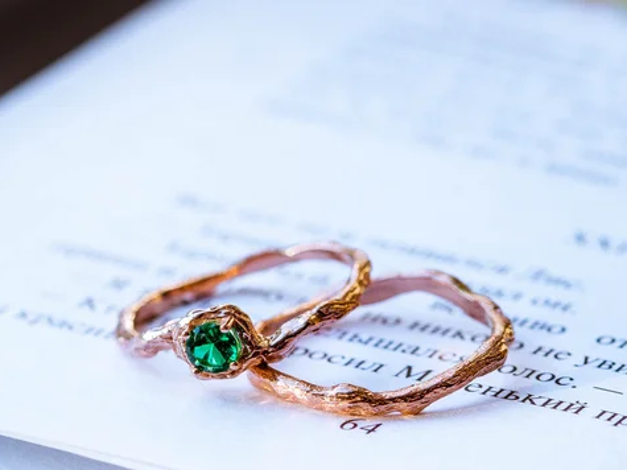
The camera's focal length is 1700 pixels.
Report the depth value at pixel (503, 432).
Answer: 5.0 inches
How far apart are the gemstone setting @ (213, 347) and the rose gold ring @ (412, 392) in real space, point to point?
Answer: 0.6 inches
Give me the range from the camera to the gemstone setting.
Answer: 5.2 inches
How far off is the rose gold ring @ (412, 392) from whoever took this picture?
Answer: 5.1 inches
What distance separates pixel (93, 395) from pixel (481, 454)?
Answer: 1.2 inches
